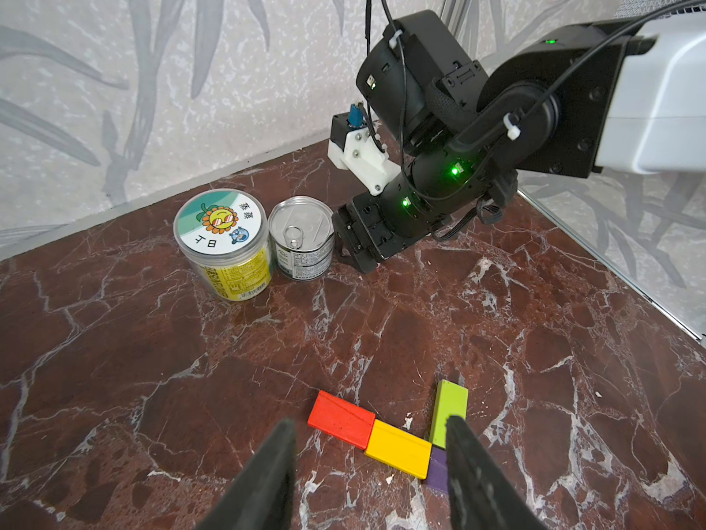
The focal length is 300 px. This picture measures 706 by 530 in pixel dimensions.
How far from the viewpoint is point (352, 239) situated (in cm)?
30.0

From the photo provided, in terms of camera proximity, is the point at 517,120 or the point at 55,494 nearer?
the point at 517,120

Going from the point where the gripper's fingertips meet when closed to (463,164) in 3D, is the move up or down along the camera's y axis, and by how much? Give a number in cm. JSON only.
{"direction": "up", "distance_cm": 11.5}

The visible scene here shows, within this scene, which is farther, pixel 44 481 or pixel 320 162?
pixel 320 162

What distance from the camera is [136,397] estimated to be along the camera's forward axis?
11.43 inches

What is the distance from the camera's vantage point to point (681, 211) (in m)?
0.425

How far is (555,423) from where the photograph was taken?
32.1 centimetres

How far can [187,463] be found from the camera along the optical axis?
26.8cm

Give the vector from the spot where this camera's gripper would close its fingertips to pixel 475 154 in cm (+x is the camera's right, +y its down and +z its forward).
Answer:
(7.3, -11.6, 9.0)

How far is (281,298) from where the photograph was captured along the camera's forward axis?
359 mm

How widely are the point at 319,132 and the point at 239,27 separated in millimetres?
201

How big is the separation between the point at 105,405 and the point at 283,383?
6.14 inches

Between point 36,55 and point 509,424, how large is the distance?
57.6cm

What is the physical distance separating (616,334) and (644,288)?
7.80 inches

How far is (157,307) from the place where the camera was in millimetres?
336

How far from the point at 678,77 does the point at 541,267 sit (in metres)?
0.361

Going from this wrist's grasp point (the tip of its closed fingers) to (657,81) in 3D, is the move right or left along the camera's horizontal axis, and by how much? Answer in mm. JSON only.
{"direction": "right", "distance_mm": 128}

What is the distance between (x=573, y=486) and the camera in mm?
290

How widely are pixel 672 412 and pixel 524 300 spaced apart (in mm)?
207

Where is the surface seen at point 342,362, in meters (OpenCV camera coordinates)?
(-0.010, 0.101, 0.329)

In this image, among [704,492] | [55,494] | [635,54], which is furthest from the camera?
[704,492]

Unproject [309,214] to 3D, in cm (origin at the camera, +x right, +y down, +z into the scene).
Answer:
(-5.0, -5.5, 35.0)

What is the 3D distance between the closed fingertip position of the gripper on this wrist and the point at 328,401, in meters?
0.214

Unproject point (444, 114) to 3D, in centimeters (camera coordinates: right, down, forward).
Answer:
(6.3, -9.6, 19.8)

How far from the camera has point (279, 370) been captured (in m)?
0.317

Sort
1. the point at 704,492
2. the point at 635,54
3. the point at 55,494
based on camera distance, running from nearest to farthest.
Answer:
the point at 635,54 → the point at 55,494 → the point at 704,492

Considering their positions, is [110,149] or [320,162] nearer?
[110,149]
